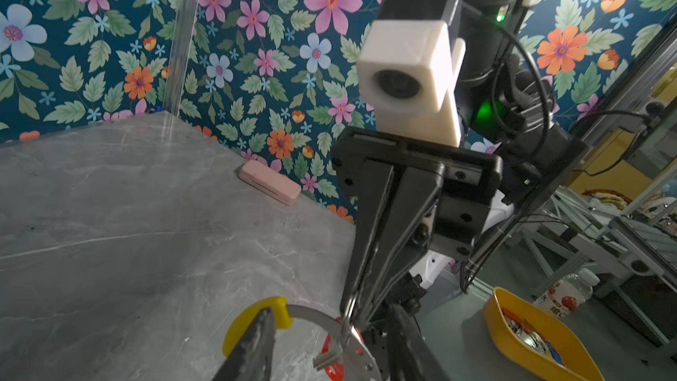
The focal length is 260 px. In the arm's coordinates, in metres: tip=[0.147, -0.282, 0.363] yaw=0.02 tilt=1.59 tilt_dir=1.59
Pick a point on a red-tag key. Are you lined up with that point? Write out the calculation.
Red-tag key: at (332, 372)
Where the gripper would land, going straight down: below the image
Error right in the image ≈ -0.005 m
Error up in the image ≈ -0.025 m (measured parallel to the ground, though from here the point appears above the landing spot)
Image right, in the arm's axes = (cos(yaw), sin(yaw)) = (cos(0.02), sin(0.02)) = (1.000, 0.020)
Image up, in the arm's axes = (-sin(yaw), cos(yaw)) = (-0.020, 1.000)
Move = error right × image right + error up × image up = -0.005 × (1.000, 0.020) + (-0.025) × (-0.020, 1.000) = (-0.005, -0.025) m
Target = tip + move = (0.147, -0.282) + (-0.005, -0.025) = (0.142, -0.307) m
Distance to move = √((-0.005)² + (-0.025)²) = 0.025 m
Lined up (within 0.02 m)? 0.025 ≥ 0.02, so no
